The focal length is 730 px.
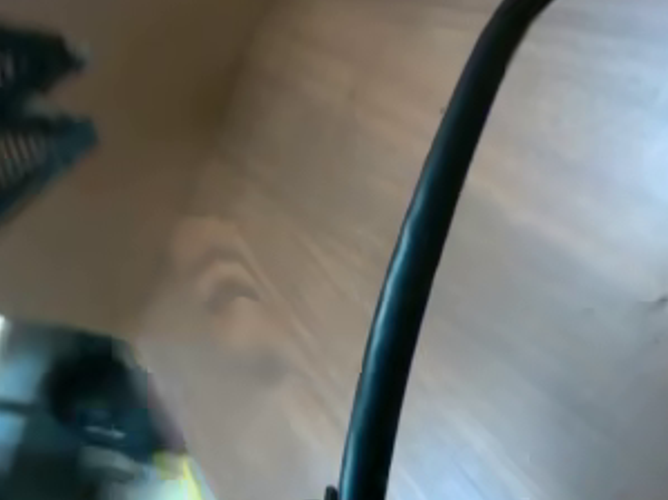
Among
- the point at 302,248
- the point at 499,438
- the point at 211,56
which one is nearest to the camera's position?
the point at 499,438

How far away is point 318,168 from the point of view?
72.0cm

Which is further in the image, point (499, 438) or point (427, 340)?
point (427, 340)

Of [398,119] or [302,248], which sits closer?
[398,119]

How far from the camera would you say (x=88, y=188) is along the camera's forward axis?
887 millimetres

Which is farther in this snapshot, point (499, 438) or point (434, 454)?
point (434, 454)

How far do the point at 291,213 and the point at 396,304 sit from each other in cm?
64.6

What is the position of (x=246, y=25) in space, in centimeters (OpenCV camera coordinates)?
(-10.4, -27.0, 88.5)

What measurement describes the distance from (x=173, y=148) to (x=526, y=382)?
58.5cm

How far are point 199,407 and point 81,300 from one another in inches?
9.74

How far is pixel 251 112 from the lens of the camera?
0.85m

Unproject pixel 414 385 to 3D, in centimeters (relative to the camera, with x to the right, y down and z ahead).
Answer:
(6.3, 10.4, 55.6)

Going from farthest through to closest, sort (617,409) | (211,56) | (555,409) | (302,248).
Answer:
(211,56) → (302,248) → (555,409) → (617,409)

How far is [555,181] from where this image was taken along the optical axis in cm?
49.1

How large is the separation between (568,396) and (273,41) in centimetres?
56.5

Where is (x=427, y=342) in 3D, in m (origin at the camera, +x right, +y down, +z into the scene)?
(0.073, 0.071, 0.554)

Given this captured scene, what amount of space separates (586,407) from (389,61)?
1.206 ft

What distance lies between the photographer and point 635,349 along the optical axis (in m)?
0.42

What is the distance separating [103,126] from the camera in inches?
33.96

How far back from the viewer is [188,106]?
89.6cm

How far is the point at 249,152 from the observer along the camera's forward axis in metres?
0.84

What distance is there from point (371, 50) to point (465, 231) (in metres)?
0.23

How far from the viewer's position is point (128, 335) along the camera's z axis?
3.282ft
